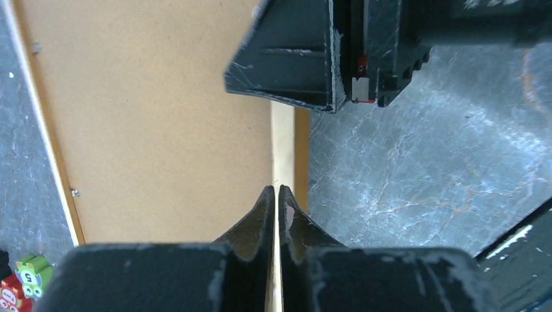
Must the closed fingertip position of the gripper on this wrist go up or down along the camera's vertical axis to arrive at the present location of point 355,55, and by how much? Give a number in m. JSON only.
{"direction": "up", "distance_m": 0.060}

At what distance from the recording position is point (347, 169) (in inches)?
10.70

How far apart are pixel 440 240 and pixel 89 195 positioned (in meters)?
0.419

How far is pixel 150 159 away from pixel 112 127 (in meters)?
0.059

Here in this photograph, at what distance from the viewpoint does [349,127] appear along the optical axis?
261 mm

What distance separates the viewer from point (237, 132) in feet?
0.895

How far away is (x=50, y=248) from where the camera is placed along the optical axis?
43.0 centimetres

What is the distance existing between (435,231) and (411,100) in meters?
0.126

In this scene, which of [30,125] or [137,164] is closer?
[137,164]

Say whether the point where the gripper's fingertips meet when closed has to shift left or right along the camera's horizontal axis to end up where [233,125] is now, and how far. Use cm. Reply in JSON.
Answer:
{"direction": "left", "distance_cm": 4.4}

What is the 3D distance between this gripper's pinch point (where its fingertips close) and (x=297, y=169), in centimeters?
11.7

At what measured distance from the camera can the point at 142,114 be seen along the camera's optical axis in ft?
0.992

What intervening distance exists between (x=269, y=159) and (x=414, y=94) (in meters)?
0.140

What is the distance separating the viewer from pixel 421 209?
26.2cm

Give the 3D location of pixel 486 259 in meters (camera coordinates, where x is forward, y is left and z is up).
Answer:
(0.257, -0.190, -0.094)

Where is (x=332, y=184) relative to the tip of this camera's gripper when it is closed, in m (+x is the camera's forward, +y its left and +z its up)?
(0.131, -0.054, -0.009)

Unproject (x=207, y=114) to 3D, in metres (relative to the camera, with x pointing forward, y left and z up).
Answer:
(0.278, 0.072, 0.042)

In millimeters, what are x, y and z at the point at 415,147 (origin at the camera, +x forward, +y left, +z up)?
(250, -120, 8)

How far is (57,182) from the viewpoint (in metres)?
0.368

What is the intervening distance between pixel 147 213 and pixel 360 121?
0.894 ft

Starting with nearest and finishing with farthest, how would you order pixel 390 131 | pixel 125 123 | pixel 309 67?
pixel 309 67 → pixel 390 131 → pixel 125 123

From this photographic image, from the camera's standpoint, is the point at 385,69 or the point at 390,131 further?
the point at 390,131

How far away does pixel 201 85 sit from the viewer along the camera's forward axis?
0.270 metres

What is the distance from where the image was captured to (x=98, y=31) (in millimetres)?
289

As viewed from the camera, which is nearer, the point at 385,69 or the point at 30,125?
the point at 385,69

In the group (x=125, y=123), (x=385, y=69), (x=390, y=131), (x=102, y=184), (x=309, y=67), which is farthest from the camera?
(x=102, y=184)

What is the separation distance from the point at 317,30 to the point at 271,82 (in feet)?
0.120
